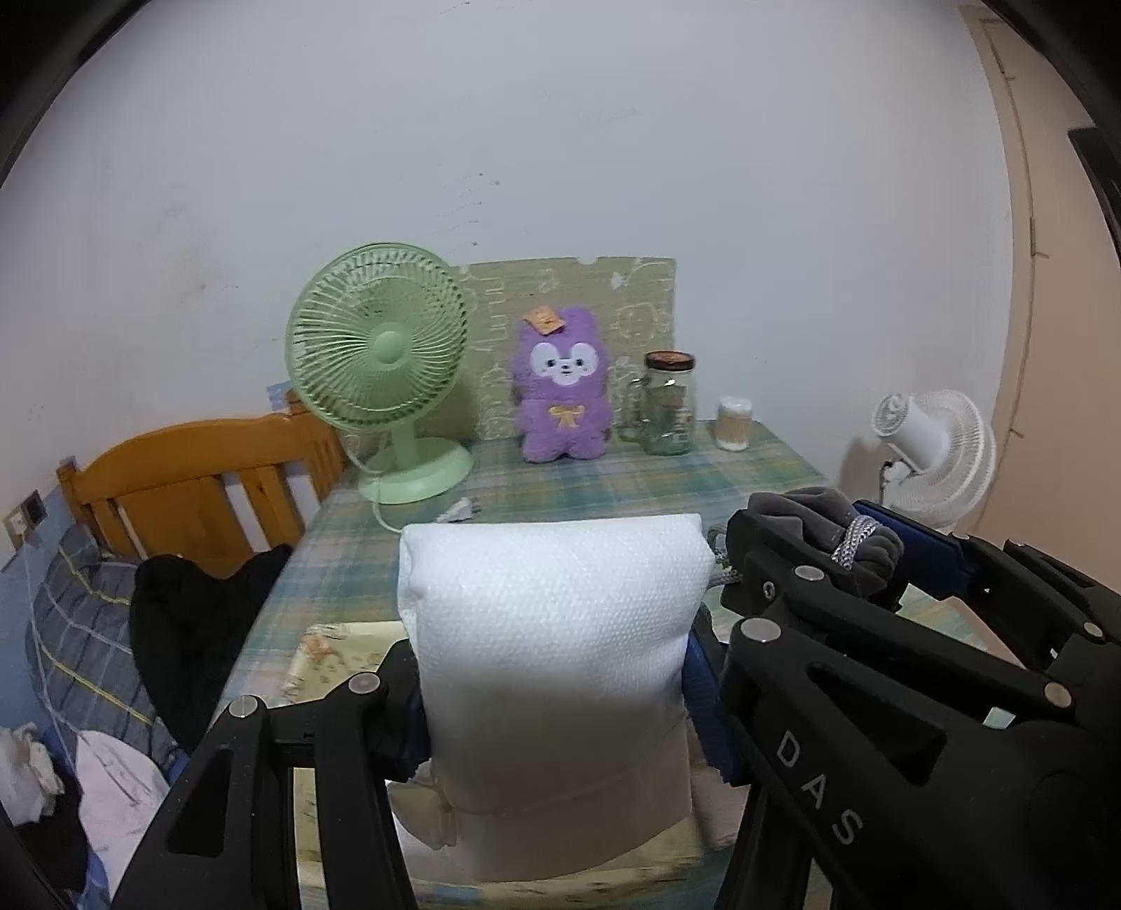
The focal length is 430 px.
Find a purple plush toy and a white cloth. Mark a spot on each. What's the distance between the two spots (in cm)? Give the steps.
Purple plush toy: at (558, 371), depth ≈ 56.9 cm
White cloth: at (546, 636), depth ≈ 7.8 cm
Offset across the image ≈ 18.8 cm
Depth offset = 56.9 − 7.8 = 49.1 cm
Straight-line distance = √(offset across the image² + depth offset²) = √(18.8² + 49.1²) = 52.6 cm
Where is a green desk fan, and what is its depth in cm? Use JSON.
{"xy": [375, 339], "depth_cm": 39.4}
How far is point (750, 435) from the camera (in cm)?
66.3
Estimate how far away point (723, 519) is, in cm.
46.8
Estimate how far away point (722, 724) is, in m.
0.068
